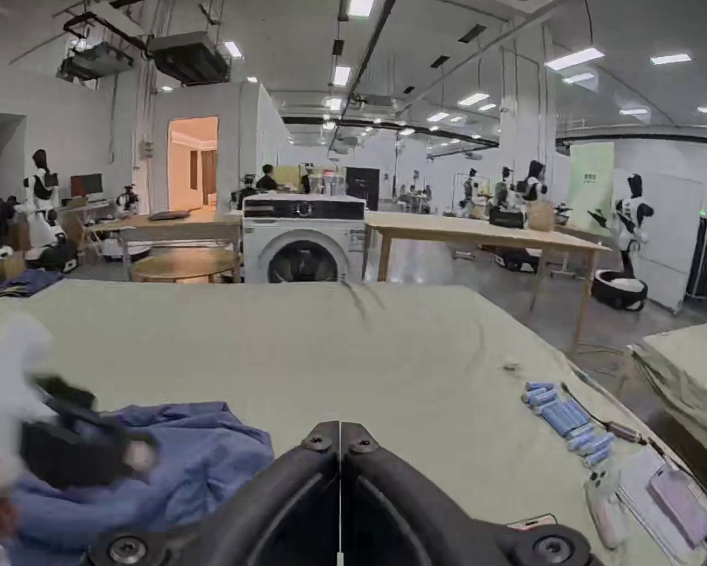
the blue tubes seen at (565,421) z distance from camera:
0.42 m
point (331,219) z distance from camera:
1.42 m
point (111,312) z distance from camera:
0.70 m
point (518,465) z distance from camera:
0.35 m
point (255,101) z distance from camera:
5.38 m
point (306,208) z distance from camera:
1.39 m
